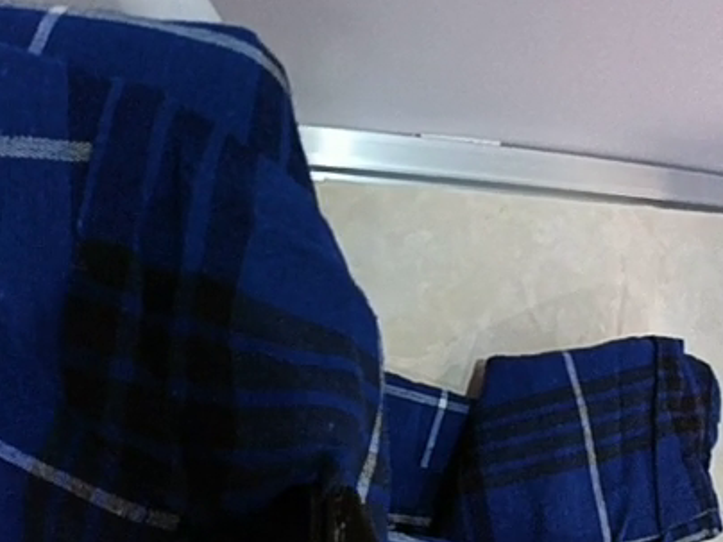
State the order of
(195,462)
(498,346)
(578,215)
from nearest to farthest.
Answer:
1. (195,462)
2. (498,346)
3. (578,215)

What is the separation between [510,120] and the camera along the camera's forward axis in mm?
281

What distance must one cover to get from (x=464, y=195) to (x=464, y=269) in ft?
0.120

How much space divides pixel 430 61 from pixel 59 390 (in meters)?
0.194

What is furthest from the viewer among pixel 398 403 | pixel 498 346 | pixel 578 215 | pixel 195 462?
pixel 578 215

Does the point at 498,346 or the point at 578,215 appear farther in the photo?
the point at 578,215

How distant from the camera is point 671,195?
312 mm

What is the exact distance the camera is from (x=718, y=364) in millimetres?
291

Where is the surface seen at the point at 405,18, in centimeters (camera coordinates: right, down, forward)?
(1.7, -9.3, 21.3)

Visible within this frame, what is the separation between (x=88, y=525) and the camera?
9.4 centimetres

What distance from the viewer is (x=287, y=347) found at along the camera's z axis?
3.80 inches

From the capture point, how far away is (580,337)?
0.280 metres

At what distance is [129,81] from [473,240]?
0.663 ft

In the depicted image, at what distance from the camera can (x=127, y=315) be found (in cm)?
9.9

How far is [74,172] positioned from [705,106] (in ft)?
0.914

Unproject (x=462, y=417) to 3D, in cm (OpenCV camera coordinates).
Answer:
(4.3, 6.2, 25.1)

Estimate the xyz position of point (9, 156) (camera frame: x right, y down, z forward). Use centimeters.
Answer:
(-6.2, -1.9, 9.4)

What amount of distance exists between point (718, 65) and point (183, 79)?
0.754 ft

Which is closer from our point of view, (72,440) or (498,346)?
(72,440)

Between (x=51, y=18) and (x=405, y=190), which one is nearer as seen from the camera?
(x=51, y=18)

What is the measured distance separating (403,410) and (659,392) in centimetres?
10.4

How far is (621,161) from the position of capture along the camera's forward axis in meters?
0.314

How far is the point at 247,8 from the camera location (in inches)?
8.12
